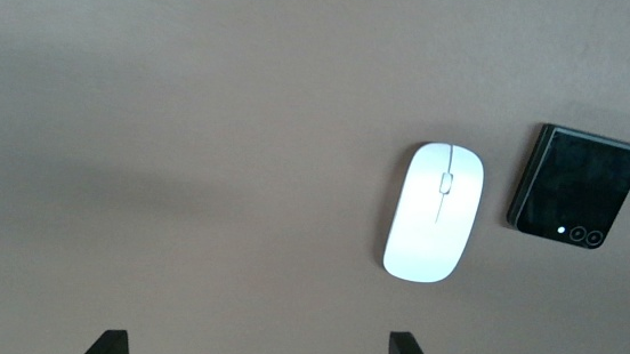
- sensor-to-small black phone distance: 326 mm
- width across the white oval mouse: 58 mm
- distance from camera to the white oval mouse: 326 mm
- the white oval mouse size along longest axis: 110 mm
- 3D dist the white oval mouse at (433, 211) to the small black phone at (579, 191): 110 mm
